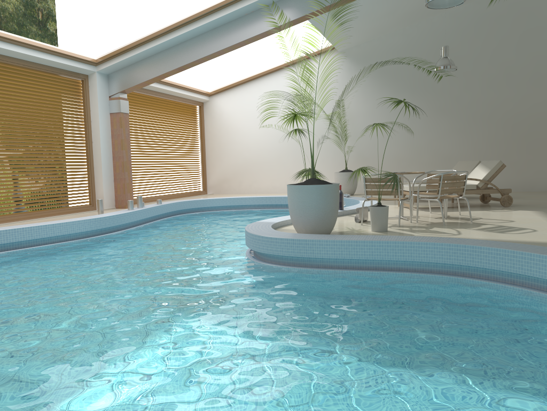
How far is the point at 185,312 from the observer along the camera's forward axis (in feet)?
12.4

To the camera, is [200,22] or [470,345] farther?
[200,22]

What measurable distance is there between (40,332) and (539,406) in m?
3.16

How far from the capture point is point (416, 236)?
5138 mm

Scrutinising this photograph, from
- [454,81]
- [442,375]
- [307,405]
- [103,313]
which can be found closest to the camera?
[307,405]

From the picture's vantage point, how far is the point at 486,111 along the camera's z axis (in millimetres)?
12693

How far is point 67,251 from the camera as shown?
6.83 m

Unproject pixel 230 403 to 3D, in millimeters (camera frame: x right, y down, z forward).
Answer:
(-210, 965, 2316)

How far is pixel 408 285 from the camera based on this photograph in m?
4.41

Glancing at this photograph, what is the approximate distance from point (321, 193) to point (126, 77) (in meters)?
6.86

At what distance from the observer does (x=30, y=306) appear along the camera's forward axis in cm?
408

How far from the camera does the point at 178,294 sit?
4335 mm

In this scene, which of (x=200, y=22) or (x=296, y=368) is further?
(x=200, y=22)

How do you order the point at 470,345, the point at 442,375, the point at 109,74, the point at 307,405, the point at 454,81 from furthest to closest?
the point at 454,81
the point at 109,74
the point at 470,345
the point at 442,375
the point at 307,405

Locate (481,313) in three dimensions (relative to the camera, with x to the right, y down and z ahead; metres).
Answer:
(1.56, 0.81, 3.55)

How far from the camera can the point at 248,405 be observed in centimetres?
229

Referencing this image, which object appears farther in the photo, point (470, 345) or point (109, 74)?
point (109, 74)

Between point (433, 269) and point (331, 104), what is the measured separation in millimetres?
9937

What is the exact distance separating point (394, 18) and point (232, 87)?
17.6 feet

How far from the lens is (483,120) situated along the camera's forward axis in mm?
12735

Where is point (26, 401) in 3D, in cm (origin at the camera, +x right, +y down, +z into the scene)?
(-125, 99, 240)

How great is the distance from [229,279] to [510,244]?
108 inches

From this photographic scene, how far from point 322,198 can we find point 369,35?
29.5ft
